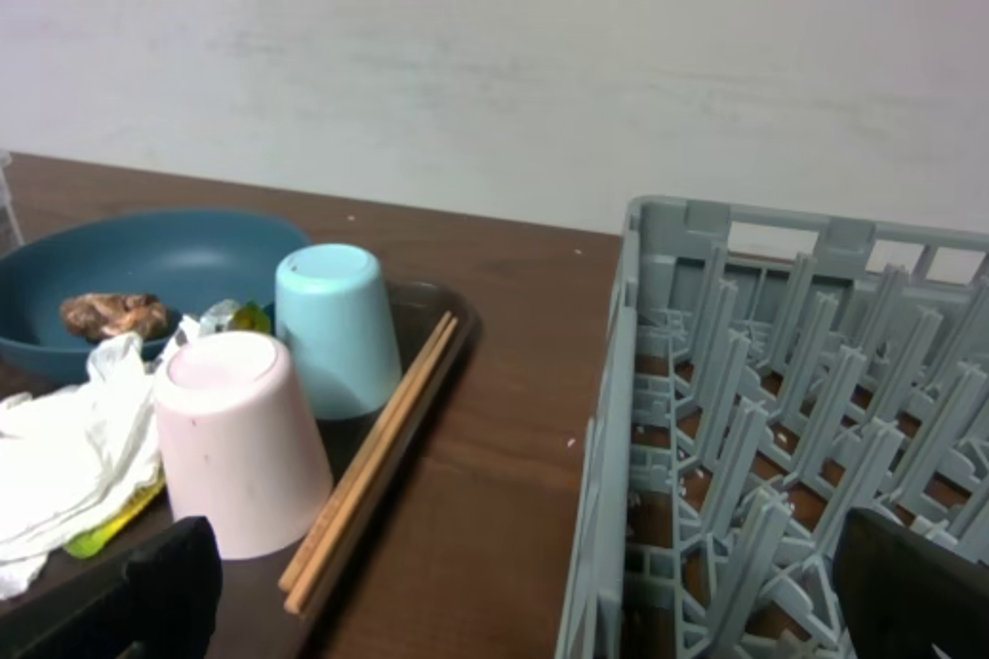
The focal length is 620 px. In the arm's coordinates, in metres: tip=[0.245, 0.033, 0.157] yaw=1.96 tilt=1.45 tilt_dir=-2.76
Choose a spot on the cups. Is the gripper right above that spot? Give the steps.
Cups: pixel (340, 324)
Spot straight below the gripper: below the image
Error right in the image ≈ -0.096 m
Error up in the image ≈ 0.223 m
Image right, in the arm's axes = (cos(yaw), sin(yaw)) = (cos(1.96), sin(1.96)) = (-0.379, 0.925)
Image up, in the arm's axes = (-sin(yaw), cos(yaw)) = (-0.925, -0.379)
Move = error right × image right + error up × image up = -0.096 × (-0.379, 0.925) + 0.223 × (-0.925, -0.379) = (-0.170, -0.173) m
Goal = tip + move = (0.245, 0.033) + (-0.170, -0.173) = (0.075, -0.140) m
Distance to move = √((-0.170)² + (-0.173)²) = 0.243 m
Lined up (within 0.02 m)? 0.243 ≥ 0.02, so no
